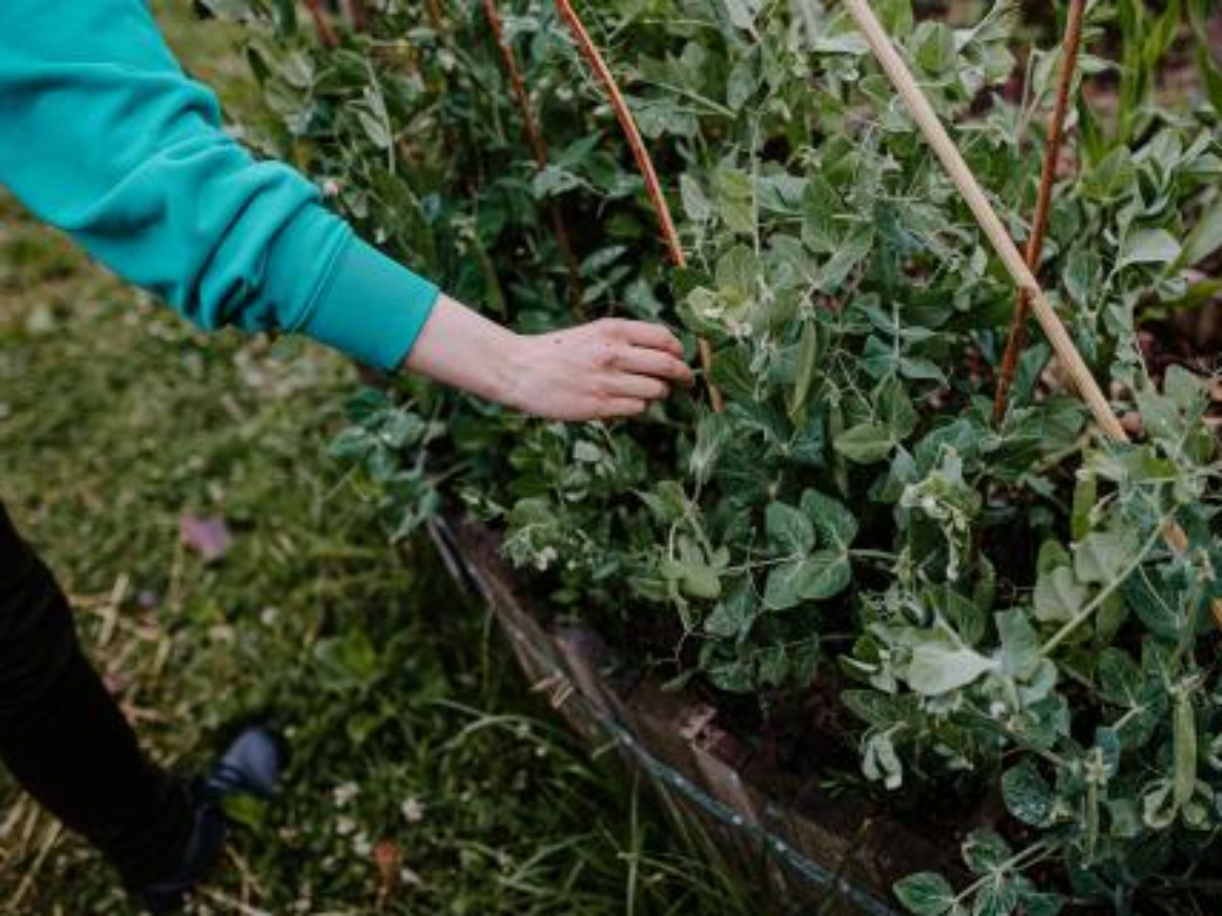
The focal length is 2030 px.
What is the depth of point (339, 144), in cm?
147.6
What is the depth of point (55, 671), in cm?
152.0
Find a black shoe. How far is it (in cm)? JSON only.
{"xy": [210, 814], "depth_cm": 175.7}
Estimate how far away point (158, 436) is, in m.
2.222
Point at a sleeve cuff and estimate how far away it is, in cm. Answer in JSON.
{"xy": [370, 307], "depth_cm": 119.7}
